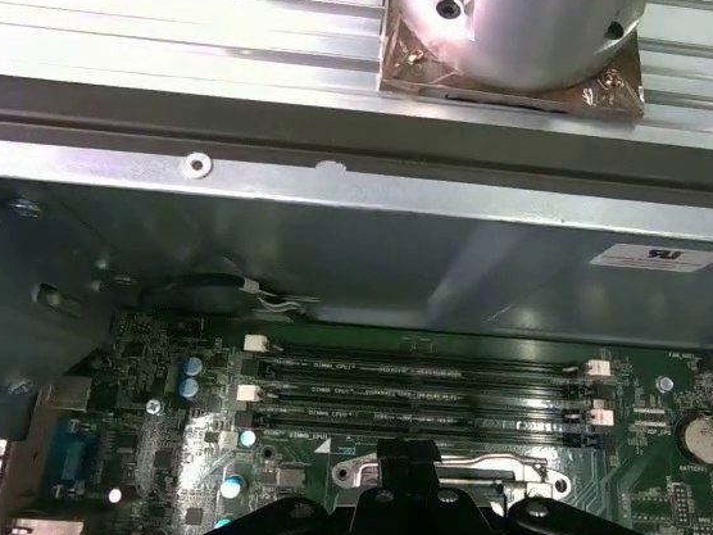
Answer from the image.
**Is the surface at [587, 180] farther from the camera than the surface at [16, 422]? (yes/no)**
No

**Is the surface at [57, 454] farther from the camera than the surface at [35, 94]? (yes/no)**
Yes

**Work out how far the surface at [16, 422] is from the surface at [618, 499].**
Approx. 0.244 m

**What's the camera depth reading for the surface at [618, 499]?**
Approx. 0.217 m

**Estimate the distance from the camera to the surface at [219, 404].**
Approx. 0.222 m

